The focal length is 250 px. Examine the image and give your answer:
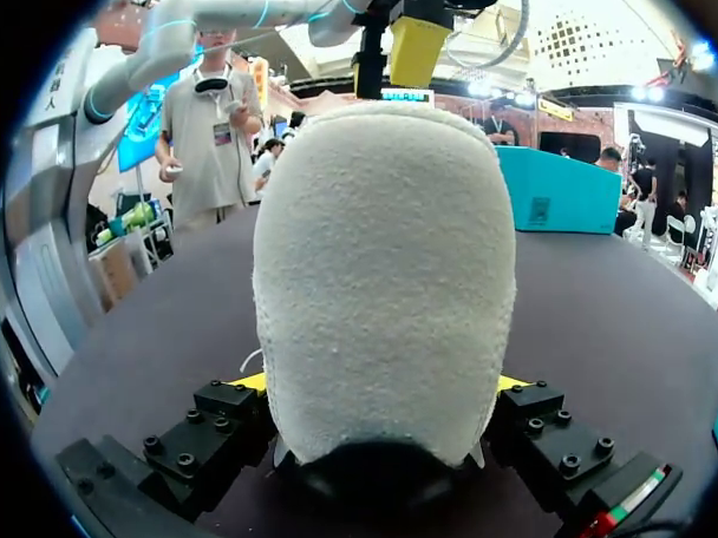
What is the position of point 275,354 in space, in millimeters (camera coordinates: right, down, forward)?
(-21, 21, 56)

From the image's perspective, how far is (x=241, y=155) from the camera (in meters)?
0.906

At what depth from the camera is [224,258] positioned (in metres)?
0.338

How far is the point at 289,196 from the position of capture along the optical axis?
5.4 centimetres

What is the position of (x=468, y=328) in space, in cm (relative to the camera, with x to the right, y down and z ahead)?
(2.4, 1.3, 4.9)

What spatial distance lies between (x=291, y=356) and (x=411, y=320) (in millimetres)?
29

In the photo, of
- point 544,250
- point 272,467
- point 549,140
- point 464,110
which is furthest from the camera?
point 464,110

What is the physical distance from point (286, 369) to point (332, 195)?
0.042 meters

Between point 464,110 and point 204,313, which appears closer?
point 204,313

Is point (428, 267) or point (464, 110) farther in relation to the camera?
point (464, 110)

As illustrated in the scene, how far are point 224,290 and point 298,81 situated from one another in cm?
704.8

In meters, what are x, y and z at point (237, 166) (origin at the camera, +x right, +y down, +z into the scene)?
(-0.518, -0.433, 0.902)

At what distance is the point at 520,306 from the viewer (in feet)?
0.586

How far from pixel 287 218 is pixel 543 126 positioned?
6589 mm

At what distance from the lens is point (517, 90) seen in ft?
12.514

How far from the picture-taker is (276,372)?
0.057 meters

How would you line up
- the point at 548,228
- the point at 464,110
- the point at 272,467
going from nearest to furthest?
the point at 272,467 < the point at 548,228 < the point at 464,110

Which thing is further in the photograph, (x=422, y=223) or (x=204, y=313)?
(x=204, y=313)

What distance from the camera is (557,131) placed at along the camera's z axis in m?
3.605

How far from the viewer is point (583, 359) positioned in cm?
11.2

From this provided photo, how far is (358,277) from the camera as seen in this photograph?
0.051 meters

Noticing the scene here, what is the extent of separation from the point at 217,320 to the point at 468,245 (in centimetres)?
22.2
